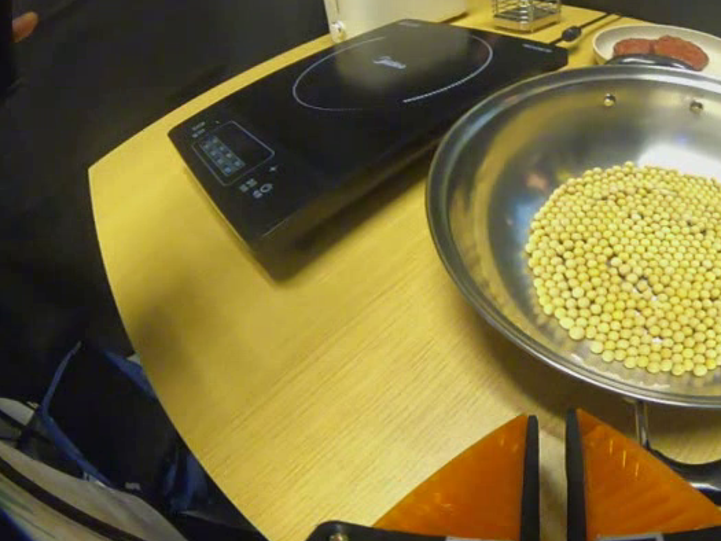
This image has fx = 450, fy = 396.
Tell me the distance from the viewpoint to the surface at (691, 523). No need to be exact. 64 mm
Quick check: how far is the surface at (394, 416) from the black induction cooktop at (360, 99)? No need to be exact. 268 mm
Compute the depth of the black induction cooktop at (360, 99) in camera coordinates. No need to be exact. 336 mm
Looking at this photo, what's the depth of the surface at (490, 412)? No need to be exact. 194 mm
